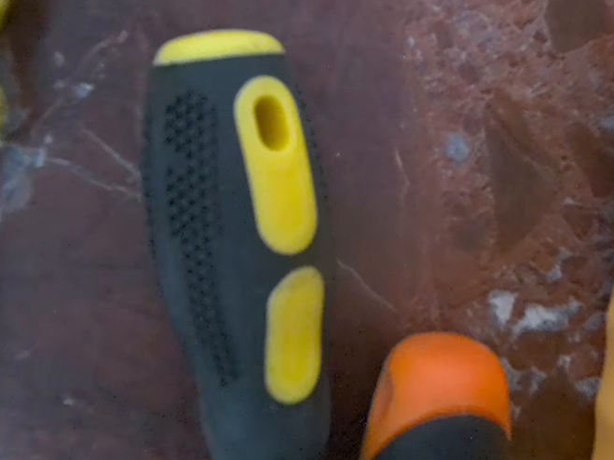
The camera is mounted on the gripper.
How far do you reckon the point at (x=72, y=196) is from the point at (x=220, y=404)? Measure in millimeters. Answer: roughly 41mm
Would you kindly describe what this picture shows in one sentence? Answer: A black and yellow tool handle with a textured grip lies on a reddish-brown, stone-like surface, with part of an orange and black handle beside it at the bottom.
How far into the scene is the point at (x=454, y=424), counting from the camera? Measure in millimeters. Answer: roughly 94mm
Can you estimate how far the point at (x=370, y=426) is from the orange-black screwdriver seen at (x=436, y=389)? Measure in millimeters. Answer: roughly 12mm
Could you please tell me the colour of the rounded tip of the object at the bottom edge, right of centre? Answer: Bright orange
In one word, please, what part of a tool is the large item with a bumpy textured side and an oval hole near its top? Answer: Handle
